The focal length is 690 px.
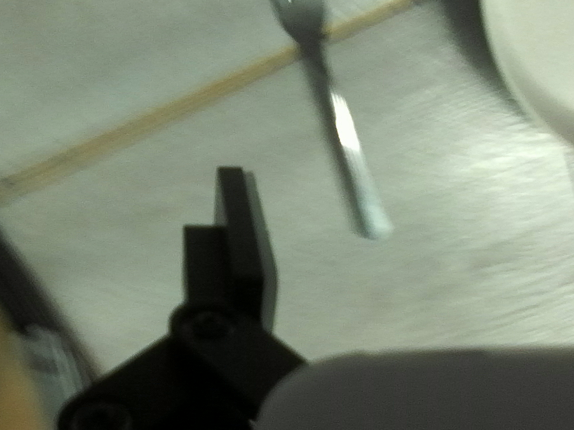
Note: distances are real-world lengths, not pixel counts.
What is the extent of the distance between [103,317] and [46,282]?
41 mm

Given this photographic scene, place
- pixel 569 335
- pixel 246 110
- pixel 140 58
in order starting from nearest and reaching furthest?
pixel 140 58 → pixel 246 110 → pixel 569 335

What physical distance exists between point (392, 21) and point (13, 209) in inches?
8.55

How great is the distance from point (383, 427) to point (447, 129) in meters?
0.316

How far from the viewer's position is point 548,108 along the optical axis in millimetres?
364

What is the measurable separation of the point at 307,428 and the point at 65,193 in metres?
0.307

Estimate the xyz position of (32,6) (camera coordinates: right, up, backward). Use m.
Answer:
(-0.119, 0.099, -0.307)

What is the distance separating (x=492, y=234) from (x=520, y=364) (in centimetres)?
33.8

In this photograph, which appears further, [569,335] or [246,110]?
[569,335]

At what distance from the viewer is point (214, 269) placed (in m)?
0.123

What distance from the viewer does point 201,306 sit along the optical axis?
109 millimetres

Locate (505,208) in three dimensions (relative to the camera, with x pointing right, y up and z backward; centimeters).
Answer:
(11.8, 0.4, -40.4)

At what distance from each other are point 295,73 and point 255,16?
0.117 feet

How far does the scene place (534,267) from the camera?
42.7cm

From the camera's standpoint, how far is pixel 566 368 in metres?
0.085

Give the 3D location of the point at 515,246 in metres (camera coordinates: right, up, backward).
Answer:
(0.127, -0.018, -0.417)

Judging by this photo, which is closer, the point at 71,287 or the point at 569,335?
the point at 71,287

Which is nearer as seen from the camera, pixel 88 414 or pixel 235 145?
pixel 88 414

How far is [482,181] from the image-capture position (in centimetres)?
39.4

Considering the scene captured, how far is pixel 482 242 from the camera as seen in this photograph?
0.413 m

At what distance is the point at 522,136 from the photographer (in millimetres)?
385

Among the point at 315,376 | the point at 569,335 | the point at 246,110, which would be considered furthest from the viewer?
the point at 569,335

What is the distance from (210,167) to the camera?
36.3 centimetres
